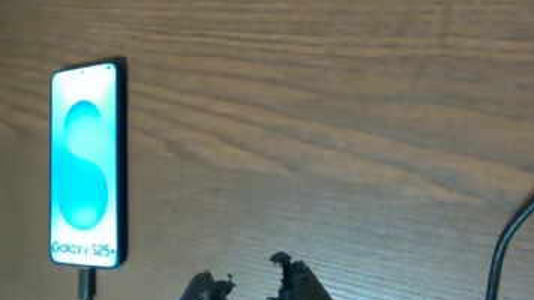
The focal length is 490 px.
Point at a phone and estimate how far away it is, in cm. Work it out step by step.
Location: (87, 84)
Opposite edges: (88, 63), (88, 266)
Apparent size = 266 - 63 = 203 px
Real size ~ 15.9 cm
Depth = focal length * real size / apparent size = 490 * 15.9 / 203 = 38.4 cm
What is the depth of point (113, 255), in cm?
36.3
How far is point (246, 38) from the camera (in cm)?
33.3
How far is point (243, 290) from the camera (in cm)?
32.0
